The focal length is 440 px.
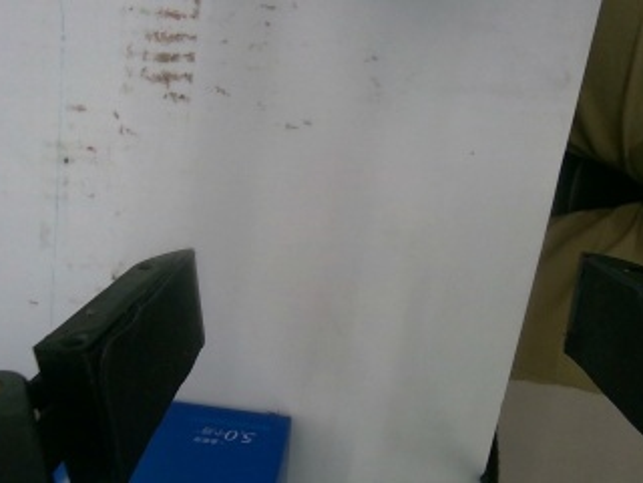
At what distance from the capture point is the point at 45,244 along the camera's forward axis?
0.908 feet

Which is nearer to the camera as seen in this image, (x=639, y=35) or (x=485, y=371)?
(x=485, y=371)

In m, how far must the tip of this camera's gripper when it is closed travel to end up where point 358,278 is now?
0.158

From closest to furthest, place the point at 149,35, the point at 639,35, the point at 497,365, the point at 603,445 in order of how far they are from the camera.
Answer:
1. the point at 149,35
2. the point at 497,365
3. the point at 639,35
4. the point at 603,445

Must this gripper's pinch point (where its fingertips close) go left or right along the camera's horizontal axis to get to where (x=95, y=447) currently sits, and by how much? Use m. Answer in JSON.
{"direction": "left", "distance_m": 0.046}

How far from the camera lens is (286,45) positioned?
0.250 metres

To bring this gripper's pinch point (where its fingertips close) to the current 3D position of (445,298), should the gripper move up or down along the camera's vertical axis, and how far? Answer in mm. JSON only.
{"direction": "down", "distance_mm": 28}

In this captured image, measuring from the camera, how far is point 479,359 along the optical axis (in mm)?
274

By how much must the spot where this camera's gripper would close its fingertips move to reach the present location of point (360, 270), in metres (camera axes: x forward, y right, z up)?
(0.156, 0.010, -0.010)

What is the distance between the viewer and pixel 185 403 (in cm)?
28.9

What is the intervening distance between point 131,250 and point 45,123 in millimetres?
89

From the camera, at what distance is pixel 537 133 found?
25.1 centimetres

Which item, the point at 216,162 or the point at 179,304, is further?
the point at 216,162

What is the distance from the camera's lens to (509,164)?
25.4 centimetres

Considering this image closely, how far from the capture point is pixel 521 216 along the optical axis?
25.9 centimetres

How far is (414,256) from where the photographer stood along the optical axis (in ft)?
0.872

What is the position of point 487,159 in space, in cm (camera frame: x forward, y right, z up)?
(25.5, 9.9, 4.8)

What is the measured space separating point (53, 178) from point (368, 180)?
191 millimetres

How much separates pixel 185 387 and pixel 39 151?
0.170m

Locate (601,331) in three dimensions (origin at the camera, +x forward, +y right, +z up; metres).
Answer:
(0.082, 0.055, -0.017)

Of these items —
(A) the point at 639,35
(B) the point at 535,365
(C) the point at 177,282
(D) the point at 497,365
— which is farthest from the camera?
(B) the point at 535,365

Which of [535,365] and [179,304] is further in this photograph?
[535,365]

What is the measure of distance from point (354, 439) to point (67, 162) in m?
0.251

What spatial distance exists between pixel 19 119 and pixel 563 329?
0.426 m

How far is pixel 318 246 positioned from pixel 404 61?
119 mm

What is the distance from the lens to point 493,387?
0.277 metres

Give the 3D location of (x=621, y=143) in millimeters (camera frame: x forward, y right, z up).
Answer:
(366, 261, 85)
